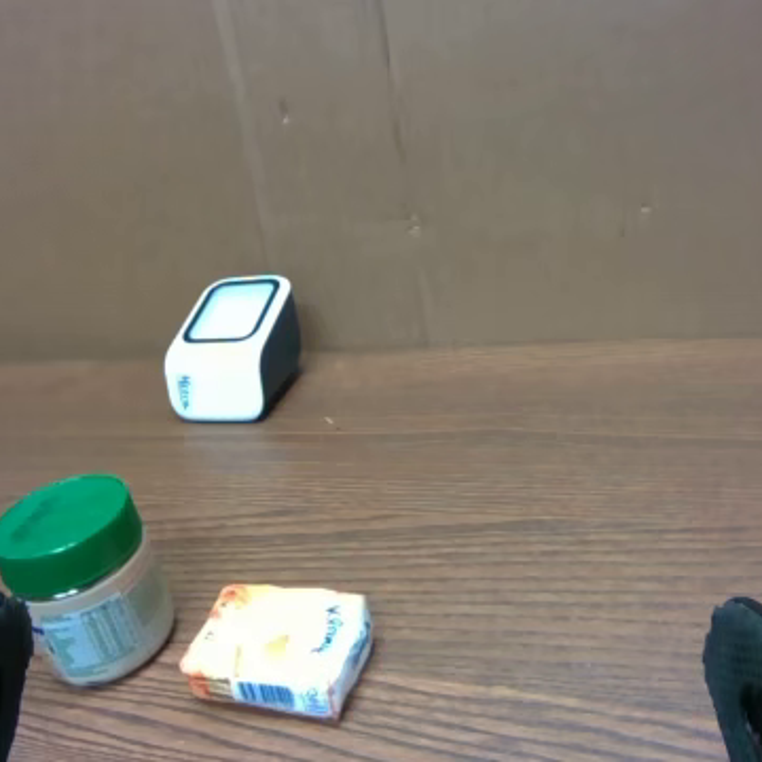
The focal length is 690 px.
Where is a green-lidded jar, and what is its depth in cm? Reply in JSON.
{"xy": [75, 557], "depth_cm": 30.6}
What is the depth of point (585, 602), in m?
0.340
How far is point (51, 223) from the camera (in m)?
0.734
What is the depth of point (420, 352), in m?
0.652
